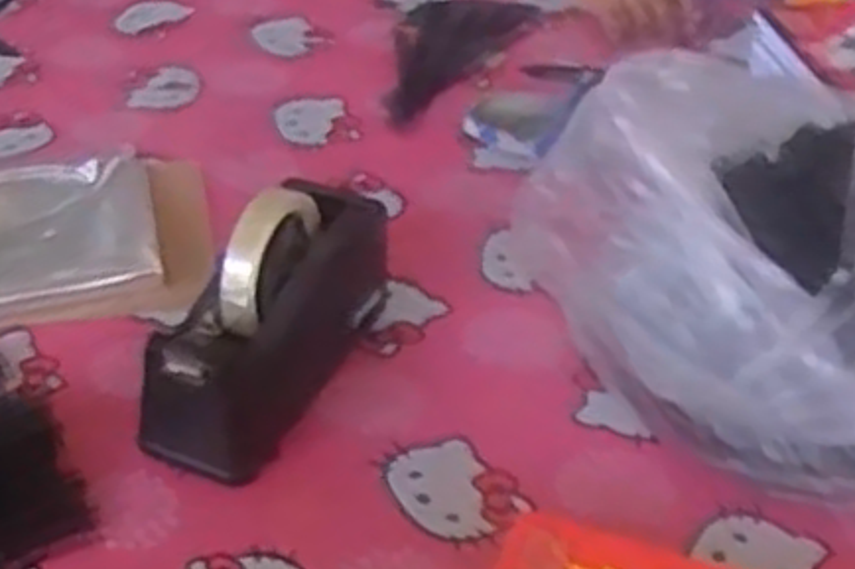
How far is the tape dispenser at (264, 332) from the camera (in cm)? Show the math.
Opposite edges: (361, 194), (163, 462)
Real size ≈ 21.2 cm
Apparent size = √((361 − 163)² + (462 − 194)²) = 333 px
Focal length ≈ 1310 px
Depth = focal length × real size ÷ apparent size = 1310 × 21.2 ÷ 333 = 83.4 cm
